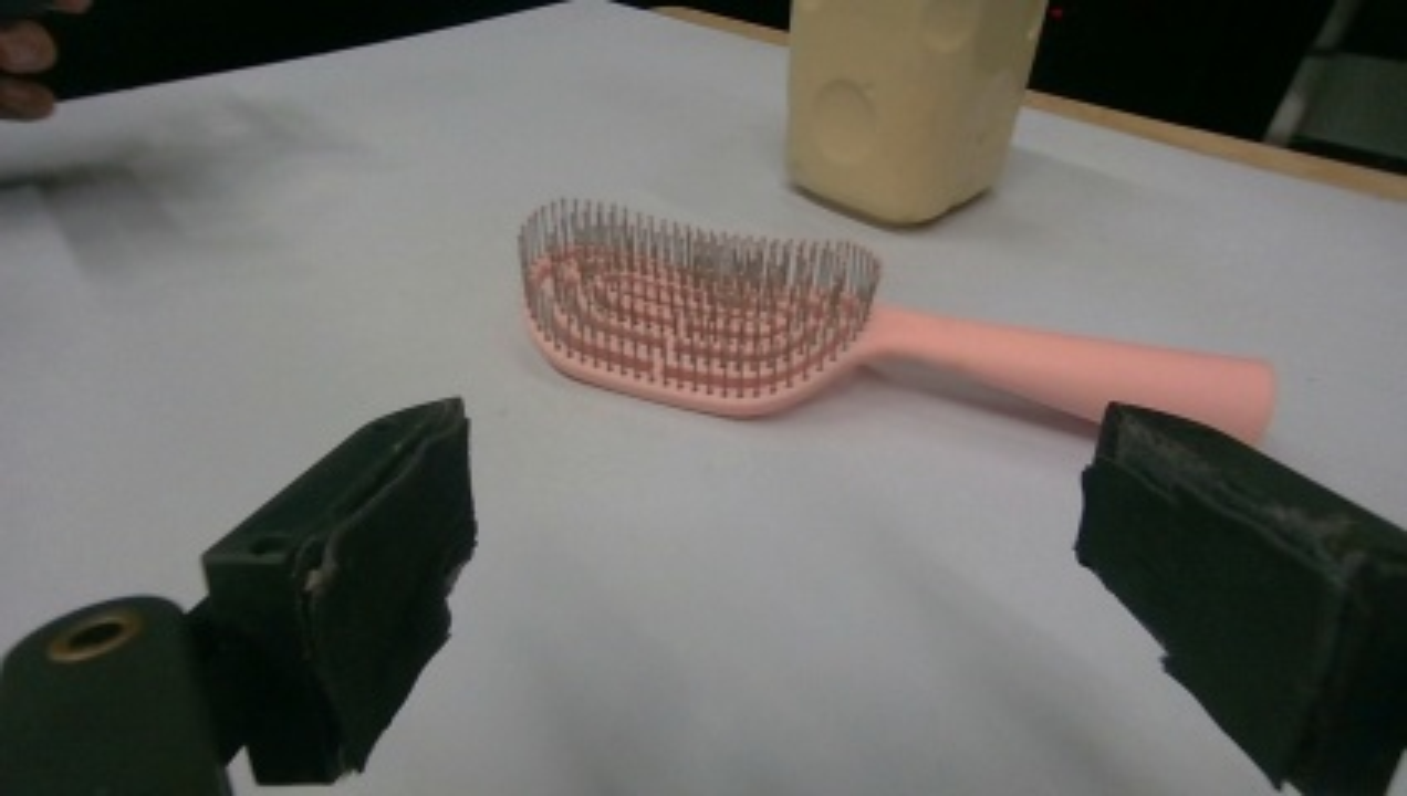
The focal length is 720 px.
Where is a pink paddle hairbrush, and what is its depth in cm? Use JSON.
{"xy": [711, 323], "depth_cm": 23.7}
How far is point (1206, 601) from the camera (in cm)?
7.3
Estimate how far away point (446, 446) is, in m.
0.084
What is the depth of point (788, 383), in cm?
21.6
